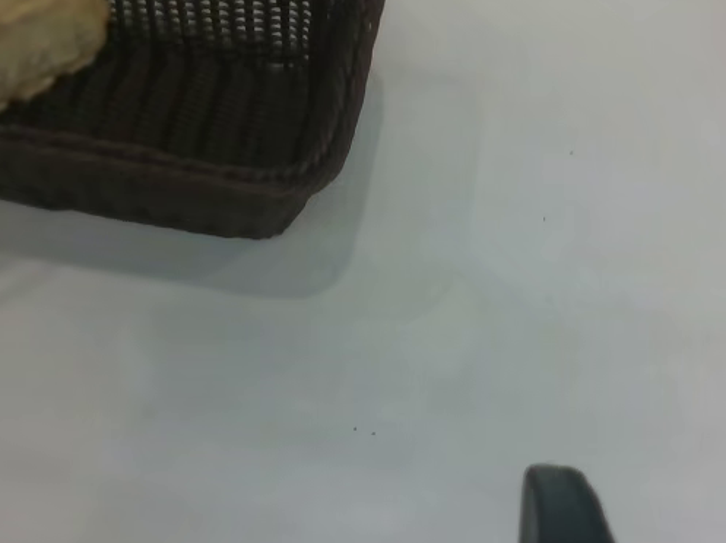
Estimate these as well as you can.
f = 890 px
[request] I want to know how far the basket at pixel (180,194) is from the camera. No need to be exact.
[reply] 44 centimeters, roughly.
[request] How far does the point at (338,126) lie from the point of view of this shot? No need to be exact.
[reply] Looks like 43 centimeters.
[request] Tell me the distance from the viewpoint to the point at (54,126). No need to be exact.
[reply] Roughly 55 centimeters from the viewpoint.
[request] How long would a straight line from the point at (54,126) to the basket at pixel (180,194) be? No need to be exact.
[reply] That's roughly 15 centimeters.
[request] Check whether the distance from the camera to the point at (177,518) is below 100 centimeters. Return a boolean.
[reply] true
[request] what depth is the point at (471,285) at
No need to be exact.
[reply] I'd say 51 centimeters.
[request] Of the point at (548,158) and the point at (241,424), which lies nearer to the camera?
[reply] the point at (241,424)
